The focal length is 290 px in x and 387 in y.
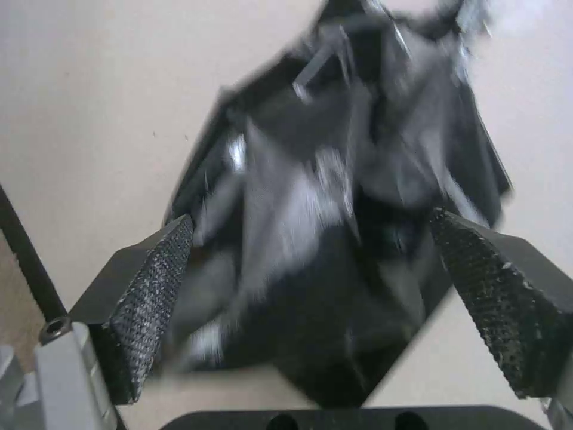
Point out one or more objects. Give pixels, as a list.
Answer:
- bag [334,250]

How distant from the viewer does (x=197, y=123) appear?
477 mm
